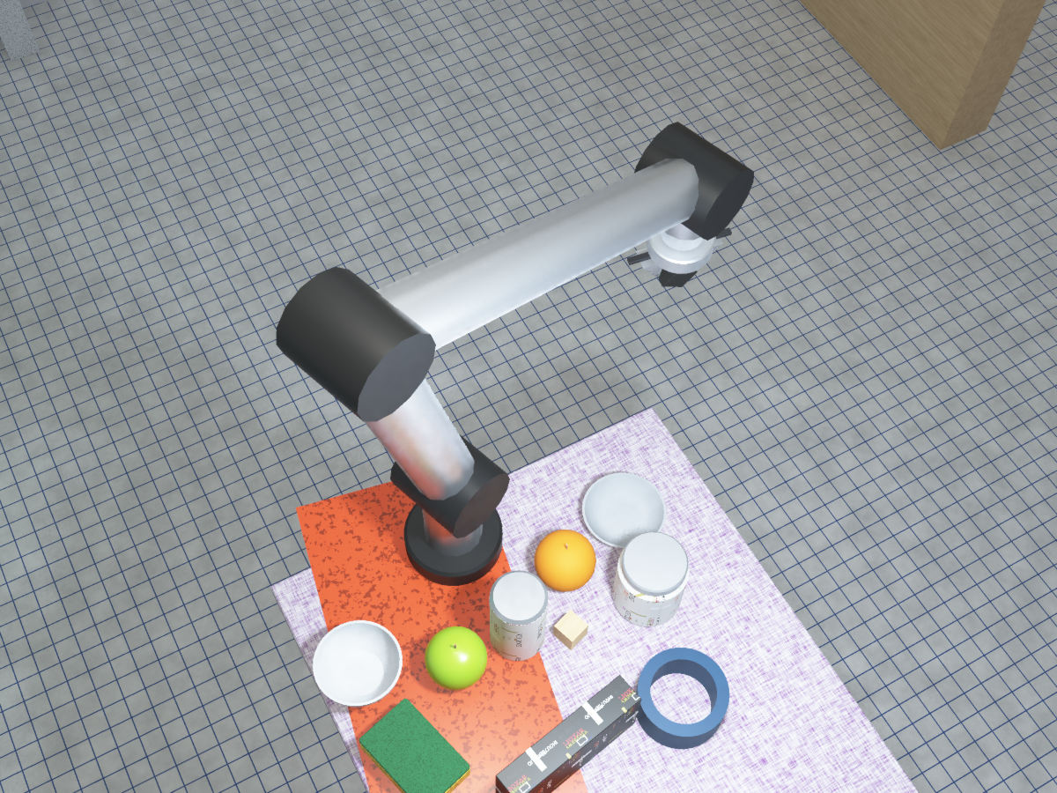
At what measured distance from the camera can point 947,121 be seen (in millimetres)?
3035

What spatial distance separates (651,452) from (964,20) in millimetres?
1685

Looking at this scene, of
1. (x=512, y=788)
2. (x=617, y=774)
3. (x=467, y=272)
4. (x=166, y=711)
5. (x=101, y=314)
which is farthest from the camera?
(x=101, y=314)

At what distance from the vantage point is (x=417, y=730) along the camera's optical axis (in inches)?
56.91

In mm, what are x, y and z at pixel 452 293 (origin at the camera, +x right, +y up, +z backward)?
(-67, 91, -1130)

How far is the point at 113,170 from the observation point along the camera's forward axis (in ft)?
9.90

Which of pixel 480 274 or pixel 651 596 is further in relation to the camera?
pixel 651 596

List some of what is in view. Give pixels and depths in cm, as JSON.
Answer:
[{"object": "bowl", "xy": [358, 663], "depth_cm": 151.1}]

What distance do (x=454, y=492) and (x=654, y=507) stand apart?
12.87 inches

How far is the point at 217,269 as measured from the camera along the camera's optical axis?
9.419 feet

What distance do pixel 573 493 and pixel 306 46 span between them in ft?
6.55

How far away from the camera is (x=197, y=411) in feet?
8.78

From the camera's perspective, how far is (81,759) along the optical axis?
7.517 feet

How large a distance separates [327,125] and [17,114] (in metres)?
0.75

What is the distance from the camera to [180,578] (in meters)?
2.48

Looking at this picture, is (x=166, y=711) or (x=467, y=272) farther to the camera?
(x=166, y=711)

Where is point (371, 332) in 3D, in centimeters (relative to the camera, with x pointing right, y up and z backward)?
(-12.9, 5.2, -104.7)

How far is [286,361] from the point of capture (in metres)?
2.75
